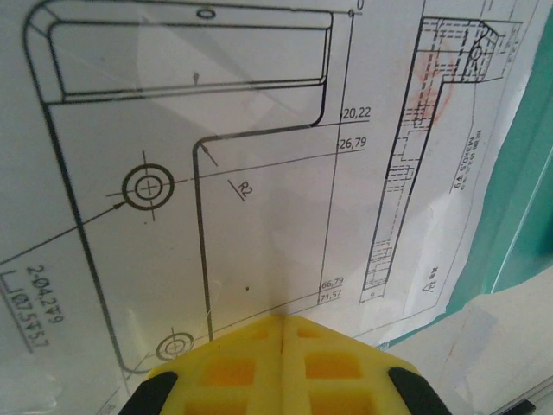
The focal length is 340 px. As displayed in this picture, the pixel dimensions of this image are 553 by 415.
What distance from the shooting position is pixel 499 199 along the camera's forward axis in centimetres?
12.0

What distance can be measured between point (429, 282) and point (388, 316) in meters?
0.019

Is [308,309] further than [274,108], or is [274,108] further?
[308,309]

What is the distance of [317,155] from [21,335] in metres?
0.065

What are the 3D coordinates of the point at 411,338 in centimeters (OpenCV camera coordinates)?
(5.6, 5.5, 14.0)

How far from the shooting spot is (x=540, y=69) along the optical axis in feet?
0.316

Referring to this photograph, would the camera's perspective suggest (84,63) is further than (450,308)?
No

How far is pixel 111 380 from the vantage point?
0.076 meters

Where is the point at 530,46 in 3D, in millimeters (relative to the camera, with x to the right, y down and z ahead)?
(67, -42, 89)

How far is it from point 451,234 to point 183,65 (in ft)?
0.327

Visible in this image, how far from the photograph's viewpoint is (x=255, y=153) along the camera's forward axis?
64 mm

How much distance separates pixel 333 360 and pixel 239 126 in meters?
0.052

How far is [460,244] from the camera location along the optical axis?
0.120 metres

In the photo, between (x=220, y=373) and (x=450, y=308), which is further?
(x=450, y=308)

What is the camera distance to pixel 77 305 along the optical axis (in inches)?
2.46

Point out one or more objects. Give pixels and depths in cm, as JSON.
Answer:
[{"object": "files", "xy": [260, 173], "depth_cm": 6.7}]

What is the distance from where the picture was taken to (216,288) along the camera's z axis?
7.7cm

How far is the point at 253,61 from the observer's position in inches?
2.21
